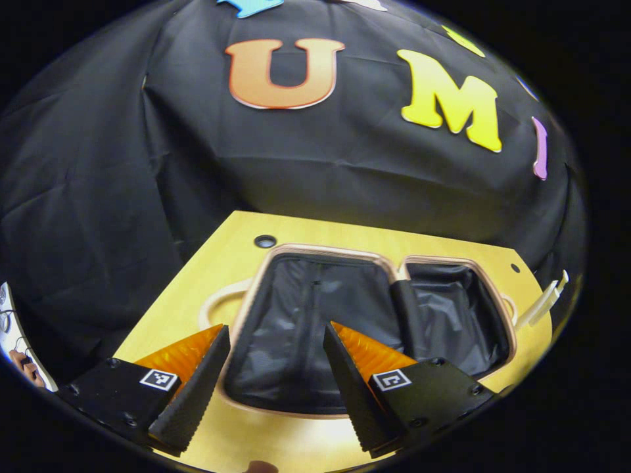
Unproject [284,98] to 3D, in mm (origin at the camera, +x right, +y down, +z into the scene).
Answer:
(-56, -370, 385)

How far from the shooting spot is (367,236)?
52.8 cm

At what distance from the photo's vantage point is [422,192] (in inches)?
20.11

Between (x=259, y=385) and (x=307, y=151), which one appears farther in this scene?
(x=307, y=151)

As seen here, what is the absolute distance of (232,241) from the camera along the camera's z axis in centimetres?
43.3

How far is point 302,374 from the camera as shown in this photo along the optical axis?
0.582 feet

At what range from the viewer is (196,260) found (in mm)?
360

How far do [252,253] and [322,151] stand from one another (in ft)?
1.047

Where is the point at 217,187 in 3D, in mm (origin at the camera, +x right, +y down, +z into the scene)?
(-271, -160, 525)

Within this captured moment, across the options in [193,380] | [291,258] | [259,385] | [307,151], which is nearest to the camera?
[193,380]

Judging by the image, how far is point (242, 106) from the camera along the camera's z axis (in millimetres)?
395

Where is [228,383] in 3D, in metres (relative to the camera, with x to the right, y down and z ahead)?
(-0.080, 0.171, 0.146)

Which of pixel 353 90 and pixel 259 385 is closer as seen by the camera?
pixel 259 385

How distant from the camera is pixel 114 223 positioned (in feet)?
1.107

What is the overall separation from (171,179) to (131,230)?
0.639 ft

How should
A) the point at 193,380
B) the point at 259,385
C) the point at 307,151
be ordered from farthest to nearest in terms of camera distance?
1. the point at 307,151
2. the point at 259,385
3. the point at 193,380

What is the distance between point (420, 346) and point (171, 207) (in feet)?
2.151

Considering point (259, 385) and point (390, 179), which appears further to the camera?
point (390, 179)

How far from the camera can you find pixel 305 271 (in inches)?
12.37

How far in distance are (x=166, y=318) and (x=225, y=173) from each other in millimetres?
433

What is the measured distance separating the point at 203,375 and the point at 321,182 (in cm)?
51.5

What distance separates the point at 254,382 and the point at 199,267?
270mm

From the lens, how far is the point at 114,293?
35.5 centimetres
